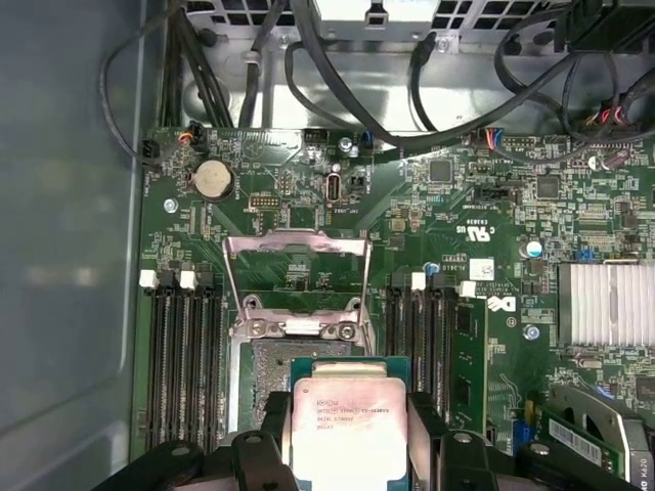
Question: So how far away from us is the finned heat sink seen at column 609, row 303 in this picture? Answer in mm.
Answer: roughly 205 mm

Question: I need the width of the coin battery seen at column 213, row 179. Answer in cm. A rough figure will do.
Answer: roughly 2 cm

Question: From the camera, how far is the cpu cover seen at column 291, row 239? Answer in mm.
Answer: roughly 217 mm

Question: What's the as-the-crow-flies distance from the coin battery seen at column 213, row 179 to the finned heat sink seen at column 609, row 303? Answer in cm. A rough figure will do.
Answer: roughly 21 cm

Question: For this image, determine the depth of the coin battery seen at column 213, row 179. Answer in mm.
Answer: roughly 216 mm

